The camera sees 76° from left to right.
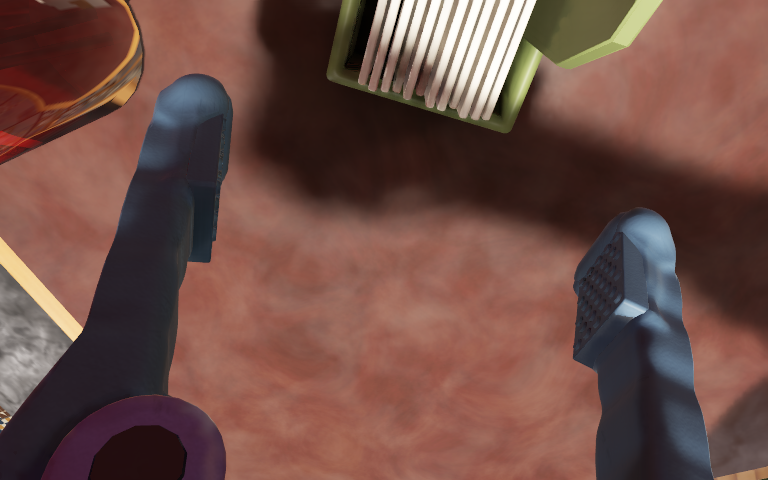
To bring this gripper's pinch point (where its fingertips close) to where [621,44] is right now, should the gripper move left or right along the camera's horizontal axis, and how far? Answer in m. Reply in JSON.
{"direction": "right", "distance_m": 0.053}

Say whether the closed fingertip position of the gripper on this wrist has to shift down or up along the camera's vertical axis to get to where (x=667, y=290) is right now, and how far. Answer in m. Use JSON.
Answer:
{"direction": "down", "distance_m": 0.026}

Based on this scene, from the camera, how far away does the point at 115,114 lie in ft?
0.93

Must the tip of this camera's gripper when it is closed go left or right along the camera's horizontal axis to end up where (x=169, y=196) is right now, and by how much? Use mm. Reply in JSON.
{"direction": "left", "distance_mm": 49}

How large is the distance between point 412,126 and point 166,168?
198 millimetres

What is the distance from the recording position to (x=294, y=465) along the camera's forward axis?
423 millimetres

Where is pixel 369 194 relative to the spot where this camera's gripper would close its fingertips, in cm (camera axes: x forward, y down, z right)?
(16.6, -1.3, -1.8)

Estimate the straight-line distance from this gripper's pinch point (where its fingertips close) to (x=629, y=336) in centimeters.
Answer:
6.3

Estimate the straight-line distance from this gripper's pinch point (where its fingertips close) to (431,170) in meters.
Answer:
0.16

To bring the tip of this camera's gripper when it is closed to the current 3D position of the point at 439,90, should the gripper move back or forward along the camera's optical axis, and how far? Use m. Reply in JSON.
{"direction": "forward", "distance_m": 0.054}

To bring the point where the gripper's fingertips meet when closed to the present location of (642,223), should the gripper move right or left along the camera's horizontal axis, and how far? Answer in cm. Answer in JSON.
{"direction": "right", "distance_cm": 5.5}

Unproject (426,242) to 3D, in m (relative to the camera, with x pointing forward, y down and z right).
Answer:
(0.315, 0.002, 0.027)

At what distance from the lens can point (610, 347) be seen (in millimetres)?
108

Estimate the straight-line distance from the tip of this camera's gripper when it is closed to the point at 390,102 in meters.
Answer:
0.15

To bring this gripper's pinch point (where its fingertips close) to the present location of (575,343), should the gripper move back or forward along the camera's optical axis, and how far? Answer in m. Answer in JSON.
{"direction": "back", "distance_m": 0.018}

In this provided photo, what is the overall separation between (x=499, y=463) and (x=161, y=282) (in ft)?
1.32

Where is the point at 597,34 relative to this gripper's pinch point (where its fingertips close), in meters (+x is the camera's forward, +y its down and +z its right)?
(0.004, -0.043, 0.050)

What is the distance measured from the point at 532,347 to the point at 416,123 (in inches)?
7.16

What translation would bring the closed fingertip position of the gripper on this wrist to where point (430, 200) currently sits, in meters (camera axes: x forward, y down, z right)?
(0.166, -0.010, 0.019)

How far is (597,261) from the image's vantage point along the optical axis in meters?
0.13
